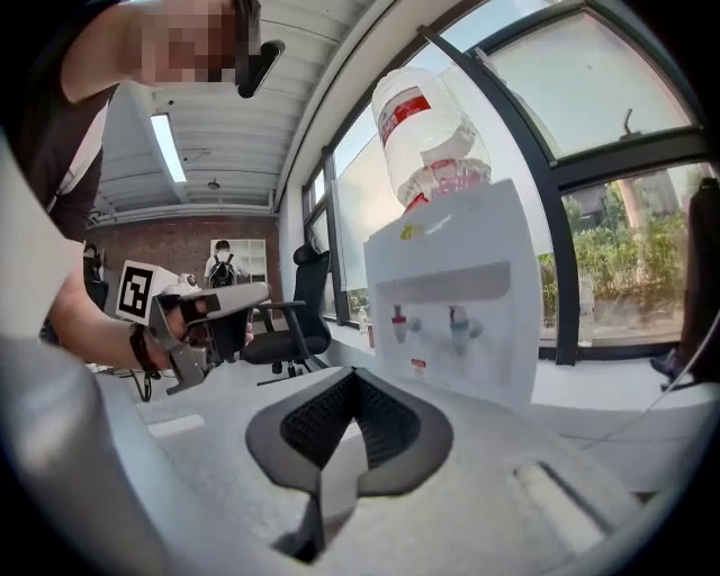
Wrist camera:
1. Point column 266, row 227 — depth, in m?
Roughly 3.26 m.
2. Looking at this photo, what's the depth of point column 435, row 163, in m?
Roughly 0.25 m.
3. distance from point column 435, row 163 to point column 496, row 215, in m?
Roughly 0.17 m.
